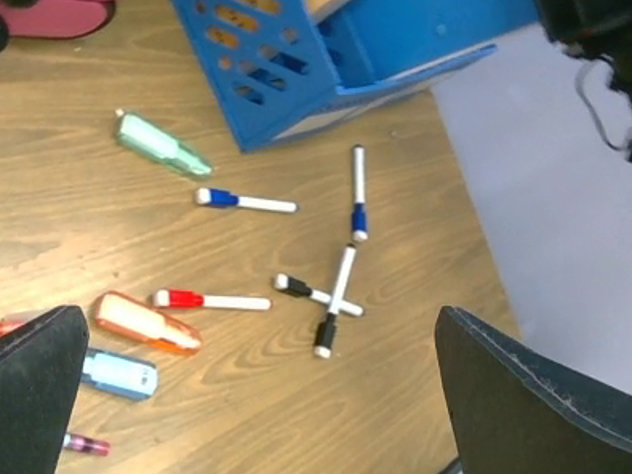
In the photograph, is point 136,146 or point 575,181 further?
point 575,181

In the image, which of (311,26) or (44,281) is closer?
(44,281)

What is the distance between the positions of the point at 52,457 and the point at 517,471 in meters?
0.091

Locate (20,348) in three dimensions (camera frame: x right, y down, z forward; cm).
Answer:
(-5.5, 2.0, 11.2)

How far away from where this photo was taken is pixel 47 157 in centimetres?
43.8

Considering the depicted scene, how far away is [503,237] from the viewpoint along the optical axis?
0.865 m

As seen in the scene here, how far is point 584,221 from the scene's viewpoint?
31.47 inches

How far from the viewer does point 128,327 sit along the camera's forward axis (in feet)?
1.421

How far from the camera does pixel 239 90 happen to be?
55.8 cm

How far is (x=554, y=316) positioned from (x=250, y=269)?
0.492 metres

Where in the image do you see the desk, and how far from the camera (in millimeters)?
(258, 332), 530 millimeters

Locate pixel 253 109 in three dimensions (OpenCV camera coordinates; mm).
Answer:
(-55, -112, 550)

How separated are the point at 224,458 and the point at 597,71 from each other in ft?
1.977

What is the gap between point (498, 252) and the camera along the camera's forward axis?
872mm

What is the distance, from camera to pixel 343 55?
1.775 ft

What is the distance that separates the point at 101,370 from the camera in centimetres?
41.1

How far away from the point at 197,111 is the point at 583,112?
0.483 m
